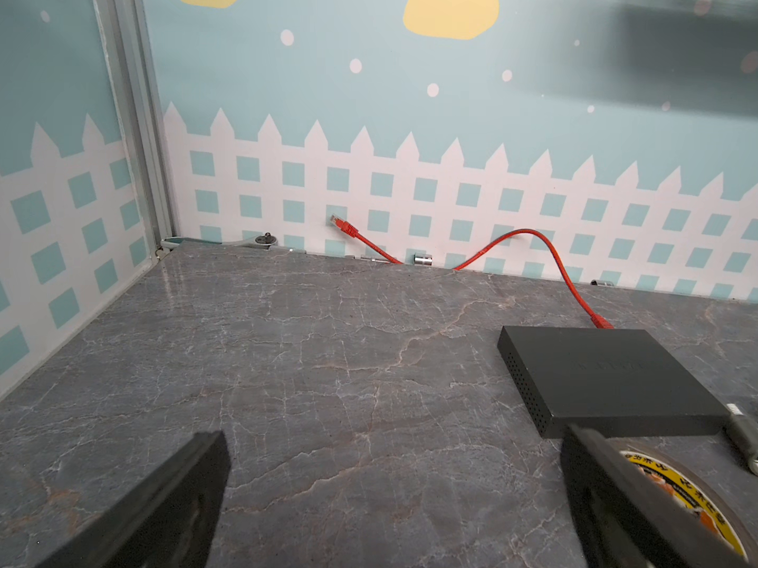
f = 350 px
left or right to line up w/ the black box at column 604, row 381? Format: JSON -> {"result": "right"}
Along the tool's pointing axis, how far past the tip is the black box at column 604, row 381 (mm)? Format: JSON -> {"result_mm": 161}
